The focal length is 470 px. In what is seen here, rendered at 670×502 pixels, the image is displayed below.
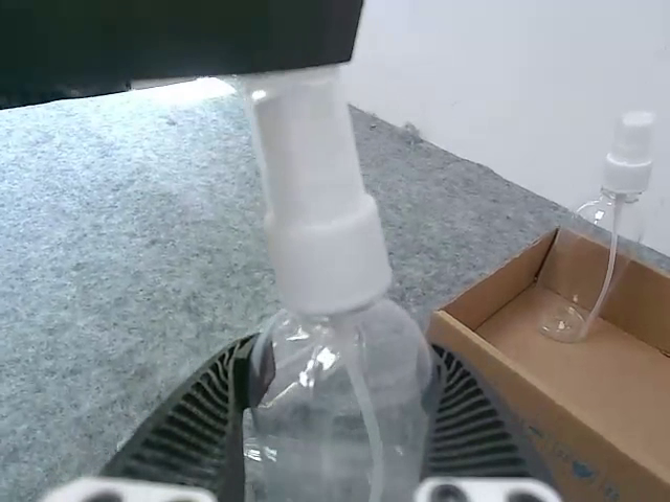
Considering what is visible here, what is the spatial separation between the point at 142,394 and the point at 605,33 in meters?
0.44

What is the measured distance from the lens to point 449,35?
0.49m

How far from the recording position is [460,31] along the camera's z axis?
1.589ft

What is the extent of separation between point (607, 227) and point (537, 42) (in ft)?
0.76

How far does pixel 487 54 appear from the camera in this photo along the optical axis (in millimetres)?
472

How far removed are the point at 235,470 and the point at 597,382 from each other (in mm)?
265

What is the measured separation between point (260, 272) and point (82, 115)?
1.006 feet

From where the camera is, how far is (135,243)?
34.0 centimetres

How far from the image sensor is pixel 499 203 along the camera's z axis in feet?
1.50

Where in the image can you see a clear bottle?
(338, 419)

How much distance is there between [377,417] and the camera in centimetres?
10.7

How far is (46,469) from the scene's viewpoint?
0.21m

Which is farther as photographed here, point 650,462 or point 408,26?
point 408,26

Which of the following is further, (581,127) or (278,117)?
(581,127)

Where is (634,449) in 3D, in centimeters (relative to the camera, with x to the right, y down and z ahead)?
(12.2, 8.3, 19.8)

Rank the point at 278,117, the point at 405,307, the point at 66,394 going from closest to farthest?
the point at 278,117 < the point at 66,394 < the point at 405,307

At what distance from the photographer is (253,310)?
0.30 m

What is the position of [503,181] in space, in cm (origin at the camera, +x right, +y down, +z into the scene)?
(16.6, -7.4, 49.8)
